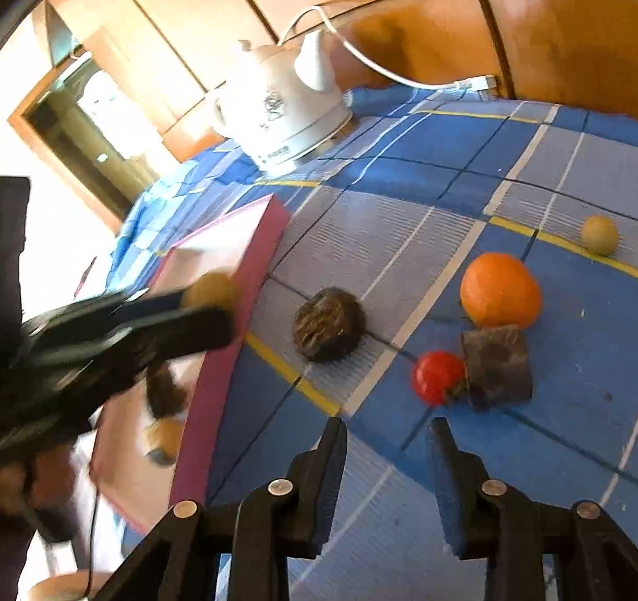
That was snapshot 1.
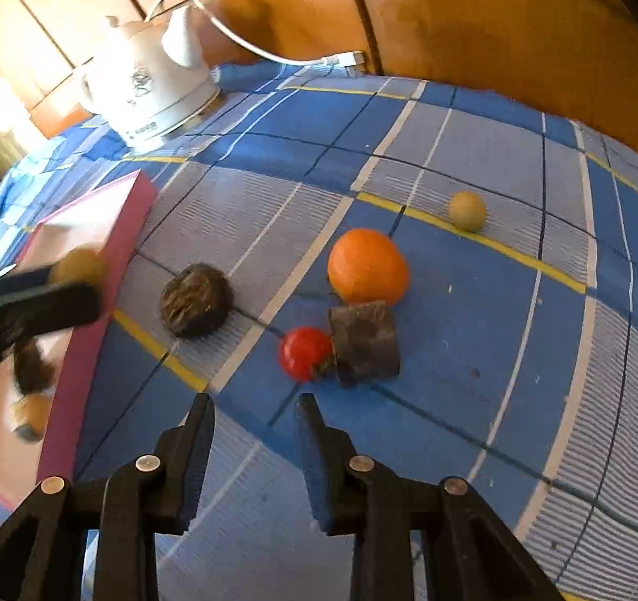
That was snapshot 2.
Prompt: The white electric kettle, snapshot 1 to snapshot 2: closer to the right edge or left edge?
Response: left edge

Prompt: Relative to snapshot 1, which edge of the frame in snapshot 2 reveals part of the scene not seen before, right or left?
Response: right

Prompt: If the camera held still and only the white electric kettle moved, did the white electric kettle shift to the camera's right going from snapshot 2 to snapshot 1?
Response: yes

